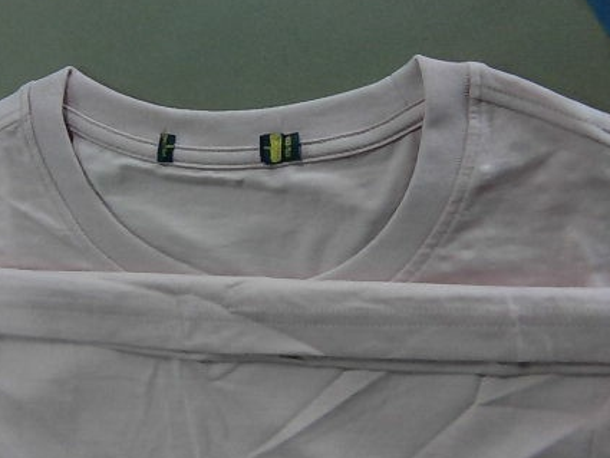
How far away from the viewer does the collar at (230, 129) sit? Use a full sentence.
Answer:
The collar at (230, 129) lies at roughly 28 cm from the camera.
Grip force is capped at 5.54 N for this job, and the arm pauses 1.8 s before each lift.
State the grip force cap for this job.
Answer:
5.54 N
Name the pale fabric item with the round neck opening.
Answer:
a T-shirt
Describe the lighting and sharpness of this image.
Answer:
The lighting is dim and the image is slightly soft.
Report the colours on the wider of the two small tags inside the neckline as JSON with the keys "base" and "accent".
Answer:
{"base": "dark green", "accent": "yellow"}
